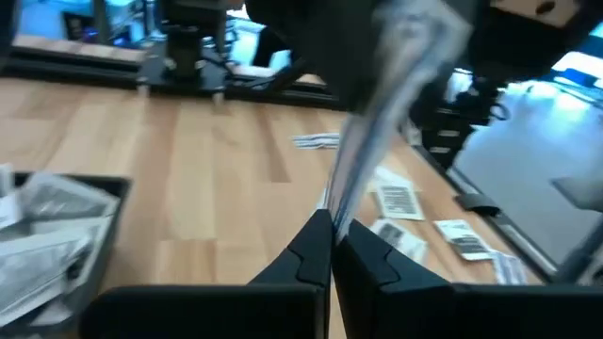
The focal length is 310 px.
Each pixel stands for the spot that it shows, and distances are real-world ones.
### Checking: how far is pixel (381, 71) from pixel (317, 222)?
Pixel (381, 71) and pixel (317, 222) sit about 47 millimeters from each other.

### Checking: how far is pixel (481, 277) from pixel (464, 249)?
Pixel (481, 277) and pixel (464, 249) sit about 34 millimeters from each other.

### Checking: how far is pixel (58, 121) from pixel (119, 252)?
Pixel (58, 121) and pixel (119, 252) sit about 231 millimeters from each other.

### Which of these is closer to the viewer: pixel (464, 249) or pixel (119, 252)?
Comparing how far pixel (464, 249) and pixel (119, 252) are from the camera, the nearer is pixel (119, 252).

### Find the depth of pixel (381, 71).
From the viewpoint of this photo, pixel (381, 71) is 75 millimeters away.

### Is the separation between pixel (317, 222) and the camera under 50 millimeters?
no

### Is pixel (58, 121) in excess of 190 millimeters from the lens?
yes

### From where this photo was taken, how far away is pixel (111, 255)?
From the viewpoint of this photo, pixel (111, 255) is 236 millimeters away.

